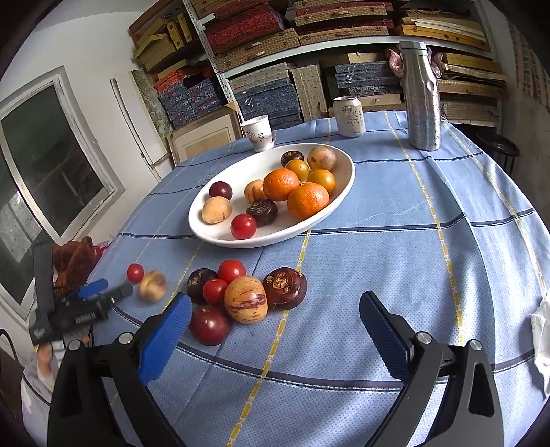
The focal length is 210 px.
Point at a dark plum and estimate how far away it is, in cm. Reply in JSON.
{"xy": [210, 324], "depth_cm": 16.2}
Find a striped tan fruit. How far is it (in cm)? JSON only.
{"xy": [246, 299], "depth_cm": 16.4}
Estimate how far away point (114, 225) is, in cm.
109.4
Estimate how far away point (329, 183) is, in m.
0.252
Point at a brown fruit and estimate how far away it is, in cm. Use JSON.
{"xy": [285, 288], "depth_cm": 18.1}
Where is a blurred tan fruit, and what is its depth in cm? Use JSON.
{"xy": [153, 285], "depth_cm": 23.5}
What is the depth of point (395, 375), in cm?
6.1
